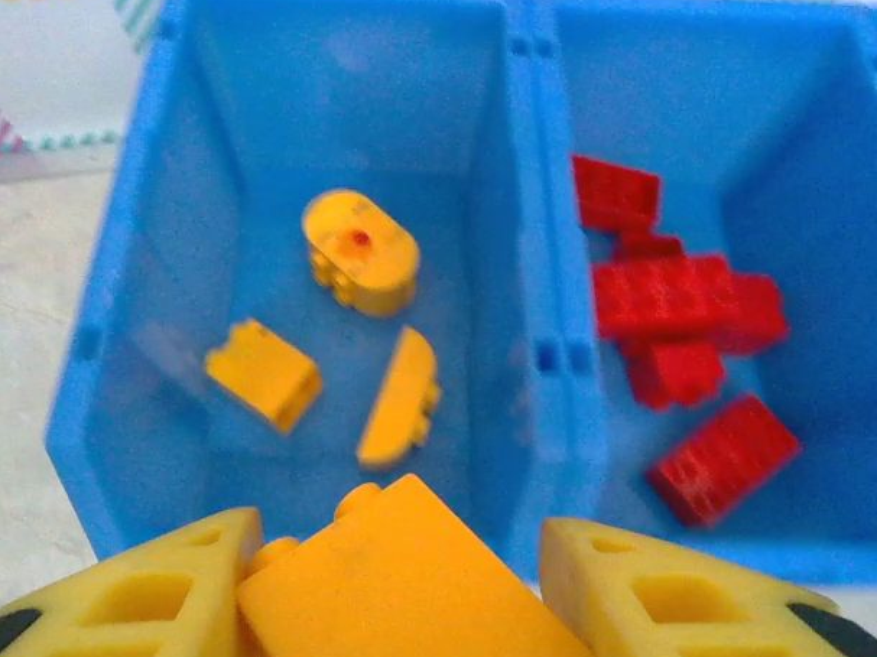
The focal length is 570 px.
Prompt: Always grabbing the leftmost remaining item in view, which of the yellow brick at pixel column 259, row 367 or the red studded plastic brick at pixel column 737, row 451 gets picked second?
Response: The red studded plastic brick.

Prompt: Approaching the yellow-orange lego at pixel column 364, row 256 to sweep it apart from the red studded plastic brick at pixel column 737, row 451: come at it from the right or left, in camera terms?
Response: Right.

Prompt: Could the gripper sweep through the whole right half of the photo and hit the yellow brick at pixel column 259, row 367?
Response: No.

